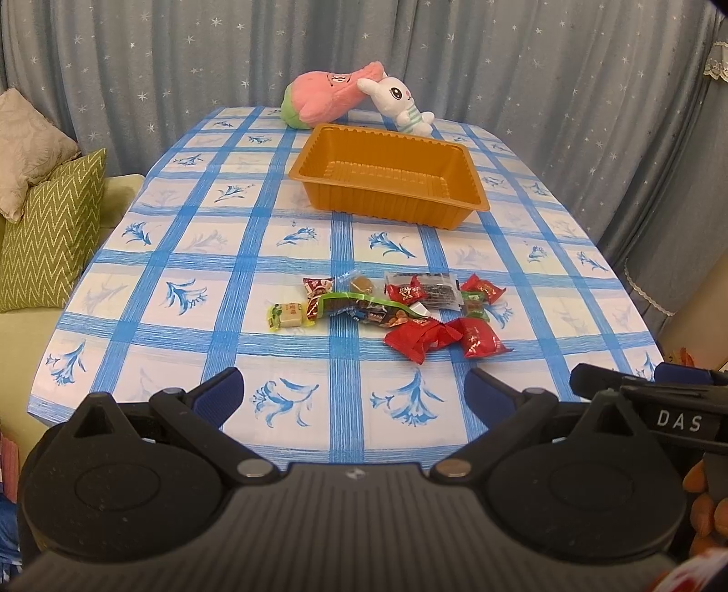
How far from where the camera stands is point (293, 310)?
13.23 inches

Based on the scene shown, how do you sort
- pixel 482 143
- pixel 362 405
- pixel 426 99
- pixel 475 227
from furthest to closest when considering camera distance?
1. pixel 426 99
2. pixel 482 143
3. pixel 475 227
4. pixel 362 405

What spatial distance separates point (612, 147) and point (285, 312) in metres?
1.33

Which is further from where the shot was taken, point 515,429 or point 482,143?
point 482,143

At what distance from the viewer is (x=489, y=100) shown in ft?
2.95

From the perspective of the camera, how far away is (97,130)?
82.8 cm

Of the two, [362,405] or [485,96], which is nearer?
[362,405]

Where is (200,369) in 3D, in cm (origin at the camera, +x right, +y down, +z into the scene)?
(-14.3, 7.6, 28.7)

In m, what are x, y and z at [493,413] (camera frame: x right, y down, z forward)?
(0.049, 0.045, 0.108)

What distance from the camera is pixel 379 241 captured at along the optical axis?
0.45m

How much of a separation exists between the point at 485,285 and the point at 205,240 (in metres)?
0.36

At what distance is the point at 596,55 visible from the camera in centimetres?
73.3

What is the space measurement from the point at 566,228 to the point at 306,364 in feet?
1.74

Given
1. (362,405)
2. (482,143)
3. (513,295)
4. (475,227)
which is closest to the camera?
(362,405)

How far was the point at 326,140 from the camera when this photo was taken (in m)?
0.56

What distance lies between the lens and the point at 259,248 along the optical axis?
0.41 meters

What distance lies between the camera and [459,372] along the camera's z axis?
1.036 ft

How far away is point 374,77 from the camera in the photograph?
636 millimetres

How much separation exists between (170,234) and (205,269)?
9.9cm

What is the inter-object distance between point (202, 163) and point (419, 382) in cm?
53.5

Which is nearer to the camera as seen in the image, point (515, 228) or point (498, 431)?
point (498, 431)

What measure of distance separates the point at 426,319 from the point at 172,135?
1.03 meters

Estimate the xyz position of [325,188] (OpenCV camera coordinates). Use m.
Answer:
(-0.040, -0.134, 0.444)
